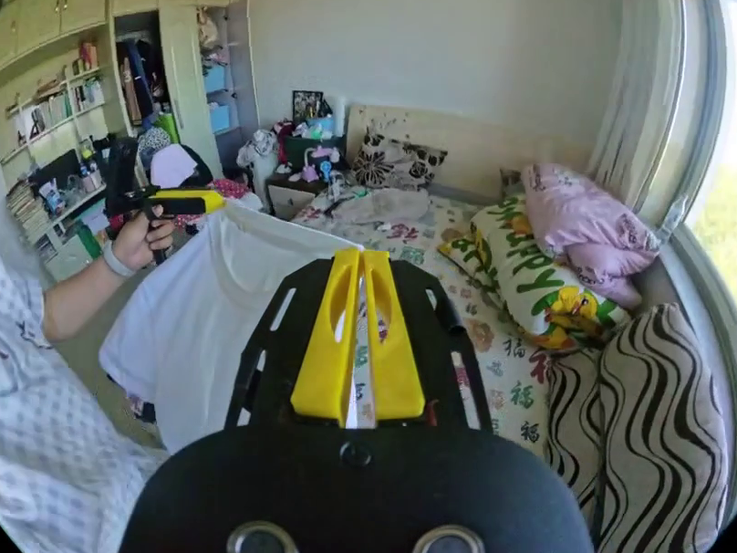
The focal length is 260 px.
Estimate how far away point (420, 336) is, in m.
0.076
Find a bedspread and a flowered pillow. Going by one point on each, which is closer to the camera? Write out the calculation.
Bedspread: at (513, 370), depth ≈ 75.5 cm
Flowered pillow: at (379, 161), depth ≈ 160.9 cm
Comparison: 75.5 < 160.9
Answer: bedspread
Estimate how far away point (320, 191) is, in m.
1.760
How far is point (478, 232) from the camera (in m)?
1.166
